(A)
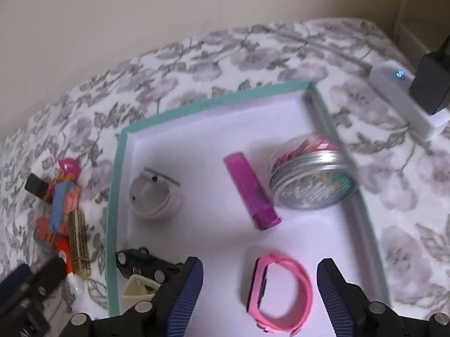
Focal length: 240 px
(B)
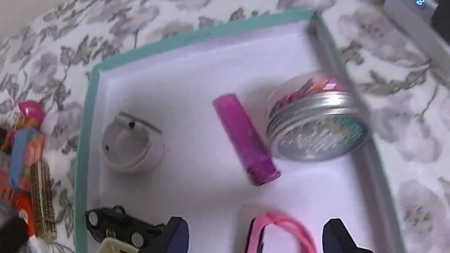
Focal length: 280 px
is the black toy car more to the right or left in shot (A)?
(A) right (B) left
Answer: (B)
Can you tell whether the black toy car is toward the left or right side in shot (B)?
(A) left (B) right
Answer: (A)
